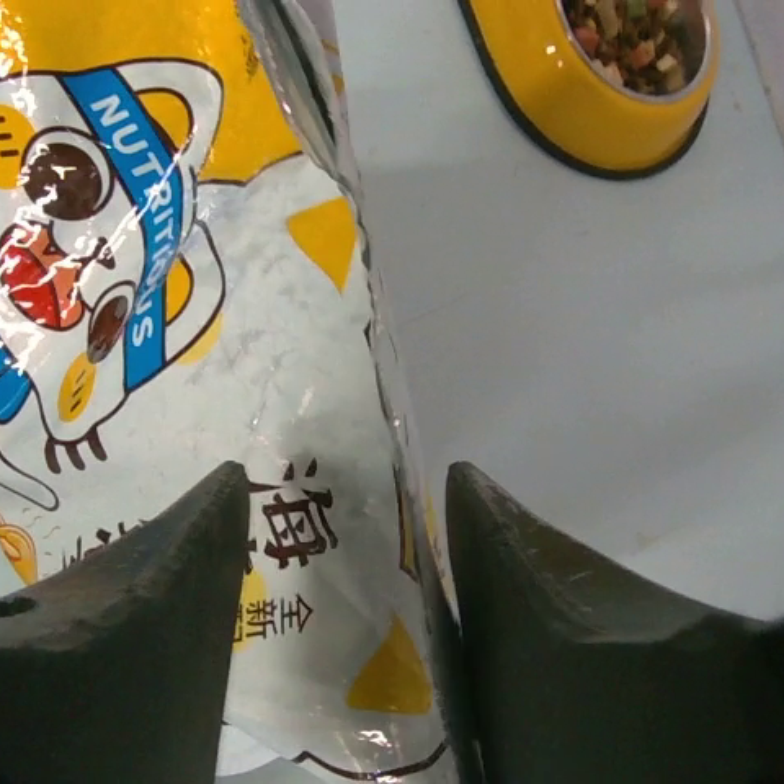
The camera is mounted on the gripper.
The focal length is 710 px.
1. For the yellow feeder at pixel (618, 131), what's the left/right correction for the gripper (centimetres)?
Right by 19.3 centimetres
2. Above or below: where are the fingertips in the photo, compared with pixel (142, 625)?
Above
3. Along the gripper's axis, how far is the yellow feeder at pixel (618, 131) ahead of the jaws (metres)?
0.375 metres
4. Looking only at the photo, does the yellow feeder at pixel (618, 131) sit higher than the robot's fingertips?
Yes
